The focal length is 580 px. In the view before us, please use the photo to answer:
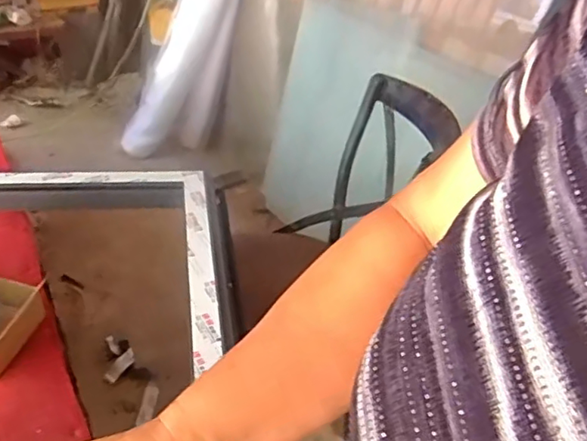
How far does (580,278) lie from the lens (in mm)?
194

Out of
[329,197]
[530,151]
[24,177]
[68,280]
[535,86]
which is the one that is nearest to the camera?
[530,151]

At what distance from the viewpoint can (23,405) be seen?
560mm

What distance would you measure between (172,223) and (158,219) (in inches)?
2.11

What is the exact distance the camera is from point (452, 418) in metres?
0.20

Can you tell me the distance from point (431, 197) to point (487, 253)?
0.13 metres

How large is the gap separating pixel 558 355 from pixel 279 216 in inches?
96.32

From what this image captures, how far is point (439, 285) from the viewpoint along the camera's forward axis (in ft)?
0.78

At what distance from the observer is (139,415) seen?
1.49 m

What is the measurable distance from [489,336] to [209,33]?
8.798 ft

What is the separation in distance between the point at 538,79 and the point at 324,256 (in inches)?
6.02

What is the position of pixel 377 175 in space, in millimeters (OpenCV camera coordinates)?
(195, -105, 1463)

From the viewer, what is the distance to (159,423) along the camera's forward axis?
0.30 meters

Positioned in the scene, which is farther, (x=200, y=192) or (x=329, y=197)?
(x=329, y=197)

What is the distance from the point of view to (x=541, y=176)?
223mm

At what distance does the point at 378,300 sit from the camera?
343mm

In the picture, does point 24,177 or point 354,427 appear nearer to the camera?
point 354,427

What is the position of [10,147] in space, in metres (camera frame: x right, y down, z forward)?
(-1.348, -0.354, 2.651)

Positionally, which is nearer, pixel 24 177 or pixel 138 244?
pixel 24 177

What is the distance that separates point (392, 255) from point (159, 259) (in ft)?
5.67

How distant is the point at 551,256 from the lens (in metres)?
0.20

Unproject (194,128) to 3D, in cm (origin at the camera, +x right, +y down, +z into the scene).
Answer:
(-49.7, -45.0, 287.2)

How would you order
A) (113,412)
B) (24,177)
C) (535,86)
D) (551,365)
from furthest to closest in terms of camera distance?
(113,412), (24,177), (535,86), (551,365)
